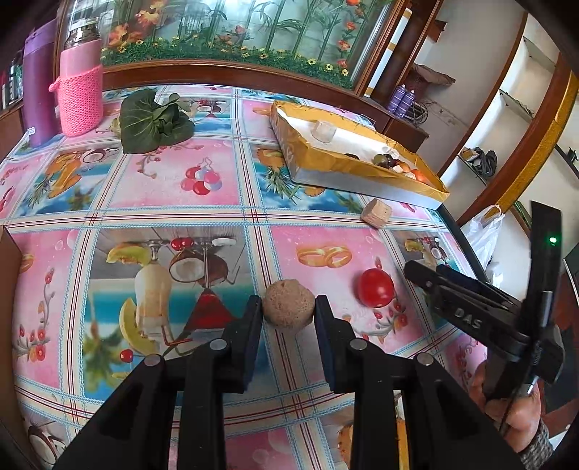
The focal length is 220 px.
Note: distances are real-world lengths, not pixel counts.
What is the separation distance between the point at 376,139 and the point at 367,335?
401mm

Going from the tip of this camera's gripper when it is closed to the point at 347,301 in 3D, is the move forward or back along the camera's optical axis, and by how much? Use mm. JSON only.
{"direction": "forward", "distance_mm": 36}

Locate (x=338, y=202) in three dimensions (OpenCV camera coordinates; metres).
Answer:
(0.056, -0.046, 0.243)

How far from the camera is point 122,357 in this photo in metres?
0.09

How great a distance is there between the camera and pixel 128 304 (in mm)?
111

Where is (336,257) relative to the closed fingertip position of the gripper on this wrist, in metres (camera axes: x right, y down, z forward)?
(0.042, -0.023, 0.059)

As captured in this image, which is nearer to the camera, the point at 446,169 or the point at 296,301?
the point at 296,301

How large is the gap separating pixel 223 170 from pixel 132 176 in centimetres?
9.7

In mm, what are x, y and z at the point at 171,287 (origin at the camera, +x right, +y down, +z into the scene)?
(-77, 29, 130)

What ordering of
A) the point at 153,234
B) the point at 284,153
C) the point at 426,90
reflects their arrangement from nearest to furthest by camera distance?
the point at 153,234 < the point at 284,153 < the point at 426,90

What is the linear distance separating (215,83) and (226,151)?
0.95m

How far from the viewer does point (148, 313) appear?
0.11 m

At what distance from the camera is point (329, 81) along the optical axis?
101.6 cm

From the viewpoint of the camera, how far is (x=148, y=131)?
195 millimetres

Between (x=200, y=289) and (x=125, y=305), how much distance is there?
0.176ft

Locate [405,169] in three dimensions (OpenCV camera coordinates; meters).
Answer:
(0.207, -0.131, 0.340)

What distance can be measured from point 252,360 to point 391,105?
60.11 inches

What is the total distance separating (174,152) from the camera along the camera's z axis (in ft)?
0.70

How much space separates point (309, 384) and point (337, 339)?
6.0cm

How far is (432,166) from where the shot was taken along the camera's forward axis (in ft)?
4.10

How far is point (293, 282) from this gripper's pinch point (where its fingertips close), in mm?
18

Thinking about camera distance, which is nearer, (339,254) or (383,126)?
(339,254)

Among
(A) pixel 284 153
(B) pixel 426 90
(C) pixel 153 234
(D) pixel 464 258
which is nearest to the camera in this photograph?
(C) pixel 153 234

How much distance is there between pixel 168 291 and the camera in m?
0.13

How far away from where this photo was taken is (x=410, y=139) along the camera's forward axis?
1.24 m

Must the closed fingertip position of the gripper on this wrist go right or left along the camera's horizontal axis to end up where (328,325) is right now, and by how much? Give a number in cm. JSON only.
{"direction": "right", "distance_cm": 1.8}

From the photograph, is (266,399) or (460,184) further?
(460,184)
